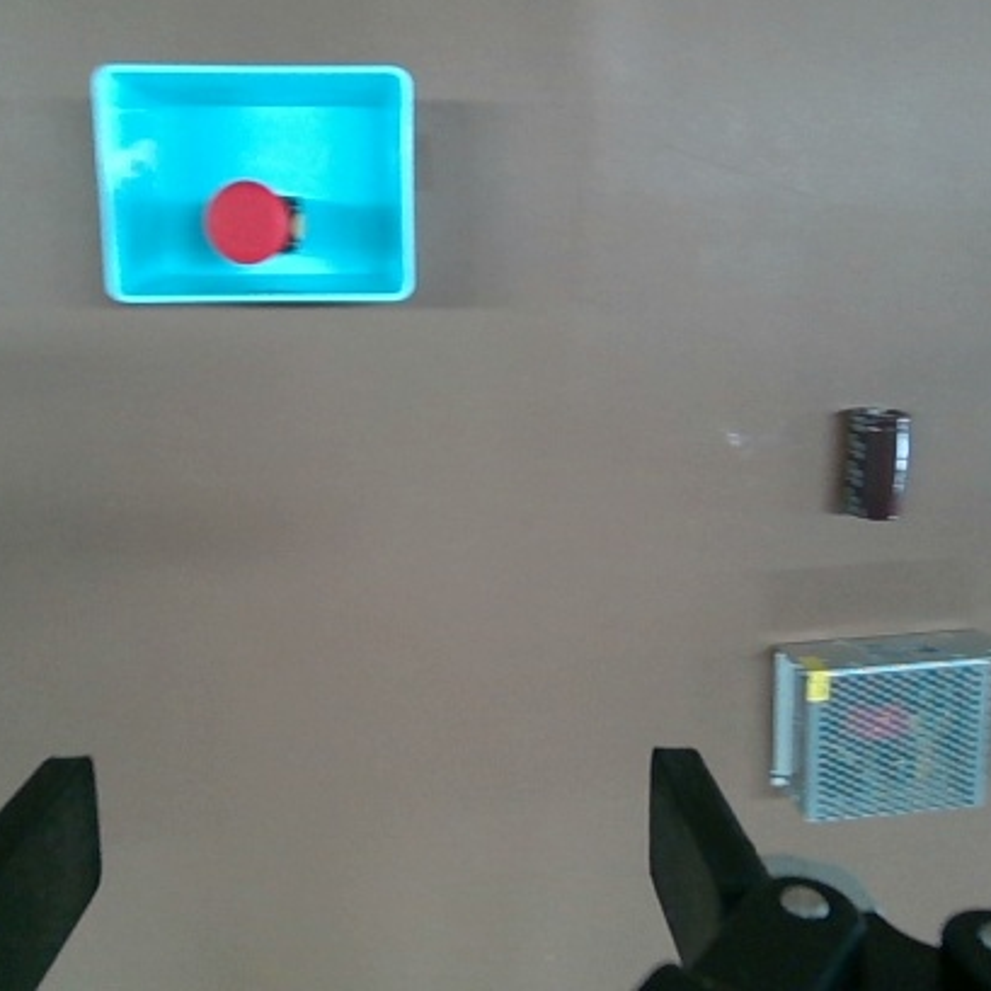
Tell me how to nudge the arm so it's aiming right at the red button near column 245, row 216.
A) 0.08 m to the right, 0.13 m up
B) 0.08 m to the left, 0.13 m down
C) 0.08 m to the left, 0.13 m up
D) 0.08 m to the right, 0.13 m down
C
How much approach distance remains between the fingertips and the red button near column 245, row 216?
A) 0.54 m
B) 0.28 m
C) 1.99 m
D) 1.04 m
B
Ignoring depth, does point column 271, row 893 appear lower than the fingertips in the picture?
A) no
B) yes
B
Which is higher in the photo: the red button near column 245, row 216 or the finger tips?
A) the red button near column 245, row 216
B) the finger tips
A
